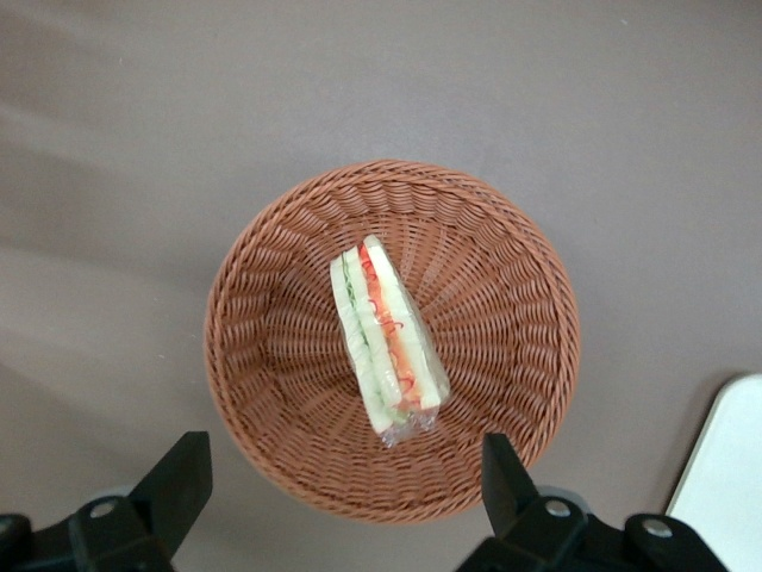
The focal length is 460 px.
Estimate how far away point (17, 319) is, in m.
0.417
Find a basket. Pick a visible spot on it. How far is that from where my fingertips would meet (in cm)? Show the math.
Where the fingertips would meet: pixel (350, 440), depth ≈ 16.3 cm
Basket: pixel (274, 358), depth ≈ 40.9 cm
Ahead = object depth − fingertip depth = 40.9 − 16.3 = 24.6 cm
Right of the fingertips ≈ -8.5 cm
Down from the fingertips ≈ 0.6 cm
Distance = √(ahead² + right² + down²) = √(24.6² + (-8.5)² + 0.6²) = 26.0 cm
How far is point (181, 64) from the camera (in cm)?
38.1
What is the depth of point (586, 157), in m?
0.387
